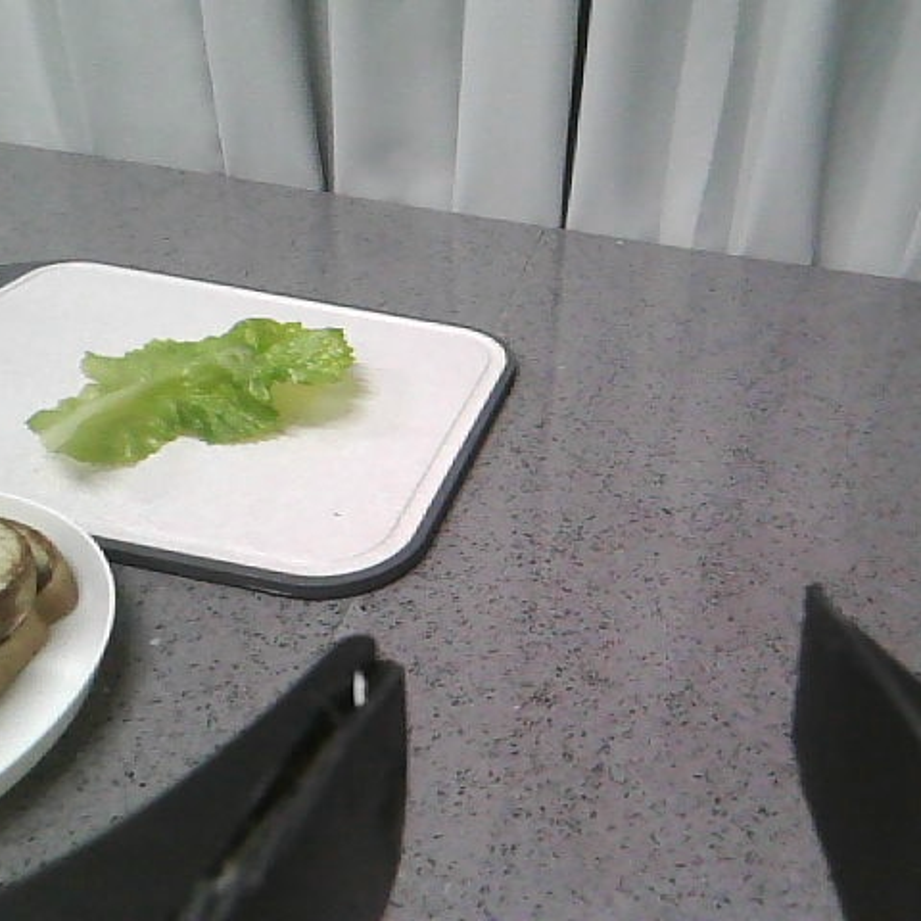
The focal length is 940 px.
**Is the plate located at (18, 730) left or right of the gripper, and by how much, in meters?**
Left 0.184 m.

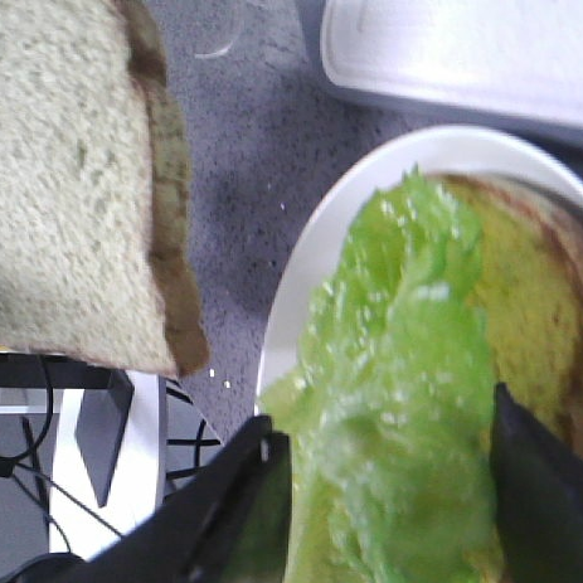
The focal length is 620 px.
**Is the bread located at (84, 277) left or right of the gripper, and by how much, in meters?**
Left 0.105 m.

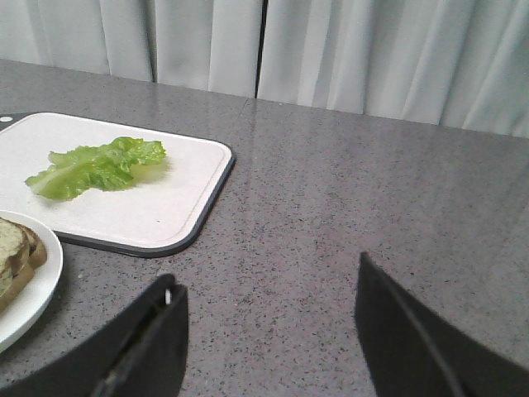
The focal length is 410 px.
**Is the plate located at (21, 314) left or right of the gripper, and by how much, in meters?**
Left 0.185 m.

